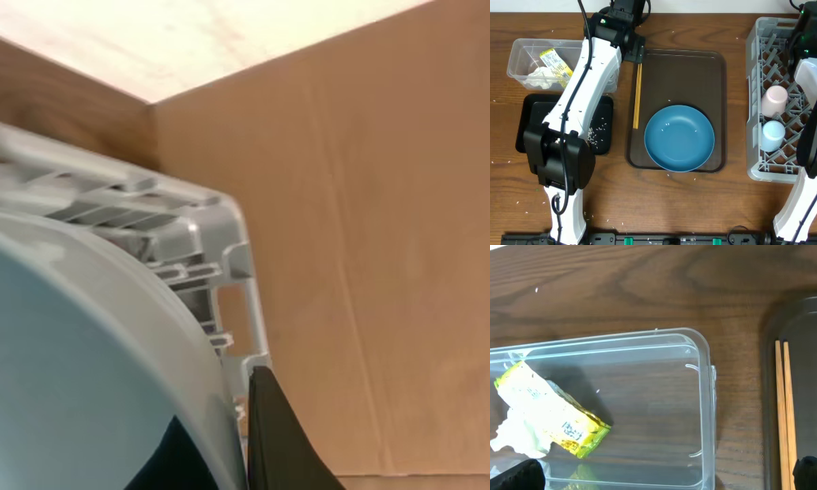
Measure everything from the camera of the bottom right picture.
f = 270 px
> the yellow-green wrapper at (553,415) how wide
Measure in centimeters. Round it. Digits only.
5
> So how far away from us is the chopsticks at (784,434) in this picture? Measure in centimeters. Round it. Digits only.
26
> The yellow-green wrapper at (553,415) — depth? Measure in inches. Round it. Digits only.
12
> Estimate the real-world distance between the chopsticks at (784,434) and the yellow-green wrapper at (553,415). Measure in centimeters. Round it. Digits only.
24
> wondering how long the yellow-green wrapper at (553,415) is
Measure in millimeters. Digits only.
131
